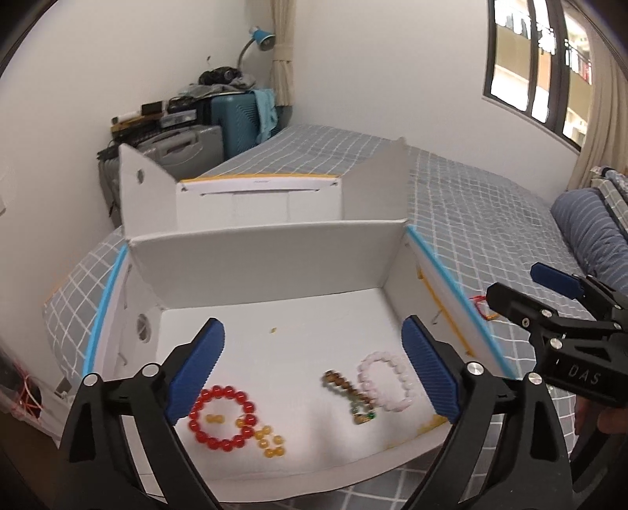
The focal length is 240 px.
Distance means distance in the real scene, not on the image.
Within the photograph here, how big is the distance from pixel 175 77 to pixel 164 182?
773 mm

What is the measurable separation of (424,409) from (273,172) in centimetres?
74.4

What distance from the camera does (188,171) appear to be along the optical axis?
27.91 inches

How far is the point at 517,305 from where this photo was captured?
0.10 metres

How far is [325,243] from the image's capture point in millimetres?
278

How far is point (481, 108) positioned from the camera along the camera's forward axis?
2.575ft

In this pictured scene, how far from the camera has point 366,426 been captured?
0.20 meters

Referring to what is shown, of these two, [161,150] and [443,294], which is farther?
[161,150]

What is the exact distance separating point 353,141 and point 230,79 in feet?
2.09

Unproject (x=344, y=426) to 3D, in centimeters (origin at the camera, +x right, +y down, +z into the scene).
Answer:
(3.3, 17.5, 20.5)

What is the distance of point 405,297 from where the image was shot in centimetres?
30.1

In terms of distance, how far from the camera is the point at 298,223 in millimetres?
253

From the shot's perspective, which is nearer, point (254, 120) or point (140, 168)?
point (140, 168)

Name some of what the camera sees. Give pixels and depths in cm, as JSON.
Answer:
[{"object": "white box", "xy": [275, 251], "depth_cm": 26.8}, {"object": "bed", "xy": [471, 220], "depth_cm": 63.5}]

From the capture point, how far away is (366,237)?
0.28 metres

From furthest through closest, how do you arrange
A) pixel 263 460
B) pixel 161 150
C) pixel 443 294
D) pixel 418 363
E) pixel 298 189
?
pixel 161 150
pixel 298 189
pixel 443 294
pixel 263 460
pixel 418 363

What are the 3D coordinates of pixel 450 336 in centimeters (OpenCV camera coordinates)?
(14.6, 8.3, 21.5)

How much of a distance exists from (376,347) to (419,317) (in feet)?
0.22
